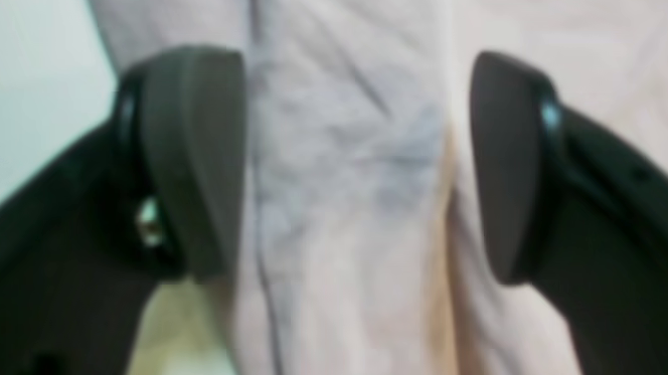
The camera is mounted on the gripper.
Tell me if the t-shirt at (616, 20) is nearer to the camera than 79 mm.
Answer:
nope
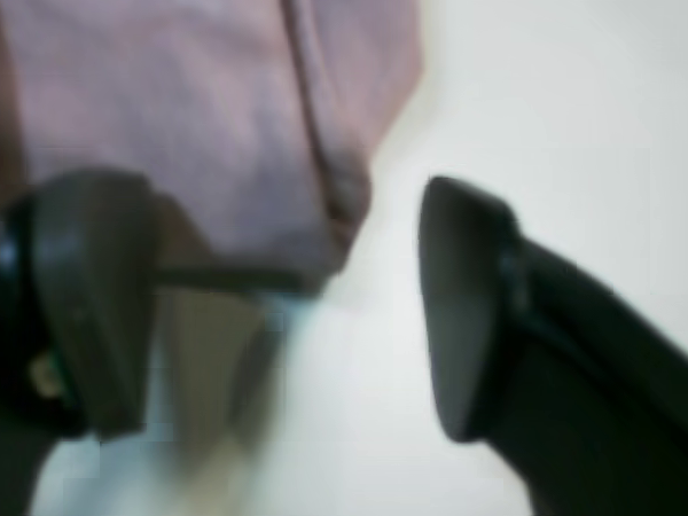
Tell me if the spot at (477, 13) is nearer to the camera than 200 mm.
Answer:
yep
